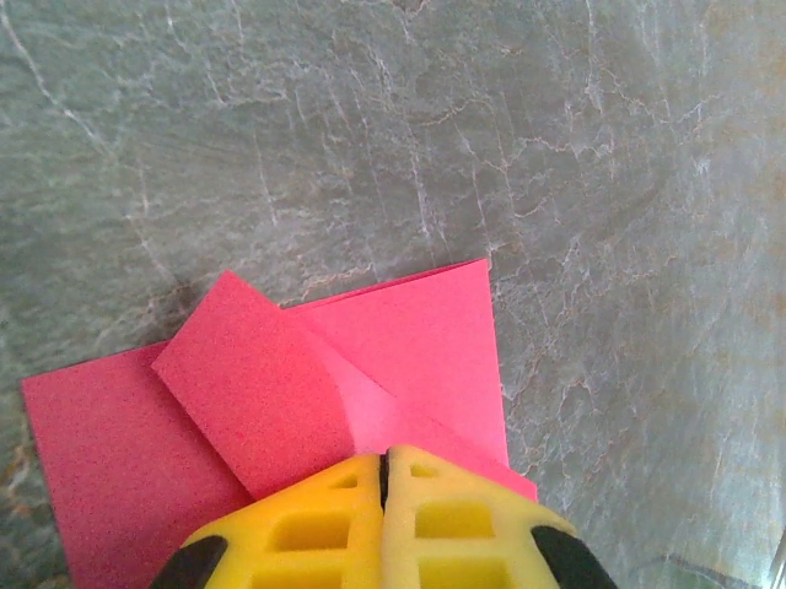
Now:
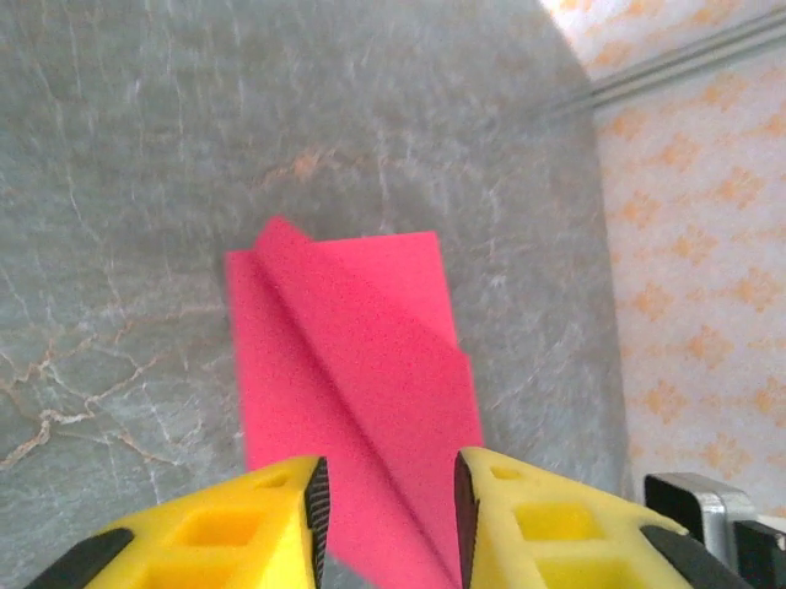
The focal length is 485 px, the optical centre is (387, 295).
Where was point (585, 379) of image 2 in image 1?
[765, 290]
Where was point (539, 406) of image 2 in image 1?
[730, 336]
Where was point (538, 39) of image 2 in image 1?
out of view
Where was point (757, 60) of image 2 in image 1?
out of view
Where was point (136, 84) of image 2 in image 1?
out of view
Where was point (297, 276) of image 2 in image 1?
moved
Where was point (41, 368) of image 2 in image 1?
[10, 493]
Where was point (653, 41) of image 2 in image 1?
out of view
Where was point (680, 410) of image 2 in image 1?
out of view
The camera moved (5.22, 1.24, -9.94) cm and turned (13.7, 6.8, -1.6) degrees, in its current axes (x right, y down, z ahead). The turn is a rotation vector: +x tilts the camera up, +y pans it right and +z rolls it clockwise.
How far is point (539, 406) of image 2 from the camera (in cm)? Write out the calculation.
Same point in image 1: (730, 336)
Lens distortion: small
Corrected for the turn = (730, 336) rotated by (-13.7, -6.8, 1.6) degrees = (662, 459)
Parallax in x = 662 − 539 = 123 px
Pixels from centre = 662 − 387 = 275 px
Depth = (focal length × move right − pixels from centre × move ahead) ÷ parallax = (485 × 5.22 − 275 × (-9.94)) ÷ 123 = (2531.7 − (-2733.5)) ÷ 123 = 5265.2 ÷ 123 = 42.8 cm
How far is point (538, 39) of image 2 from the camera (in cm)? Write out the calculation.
Same point in image 1: out of view, so can't triangulate
Depth by eye ≈ 55.6 cm
